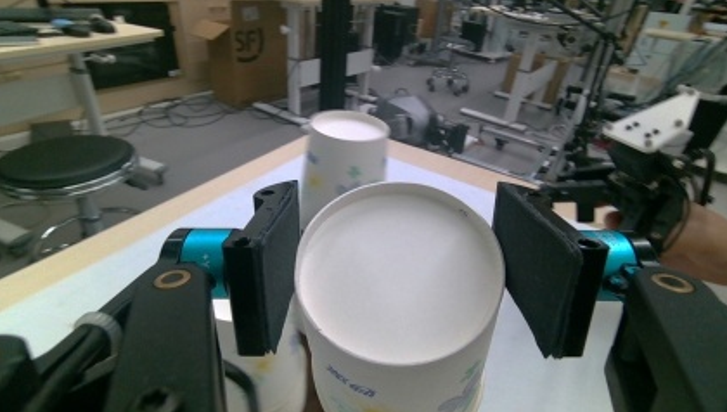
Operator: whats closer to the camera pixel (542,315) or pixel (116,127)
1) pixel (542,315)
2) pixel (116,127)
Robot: 1
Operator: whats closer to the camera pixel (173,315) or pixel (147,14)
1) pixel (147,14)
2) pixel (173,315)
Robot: 2
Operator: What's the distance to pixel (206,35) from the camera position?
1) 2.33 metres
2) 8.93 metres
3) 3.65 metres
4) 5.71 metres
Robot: 1
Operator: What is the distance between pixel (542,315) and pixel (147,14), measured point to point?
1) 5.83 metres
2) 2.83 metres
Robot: 2
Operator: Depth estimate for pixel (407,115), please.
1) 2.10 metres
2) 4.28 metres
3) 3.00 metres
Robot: 1
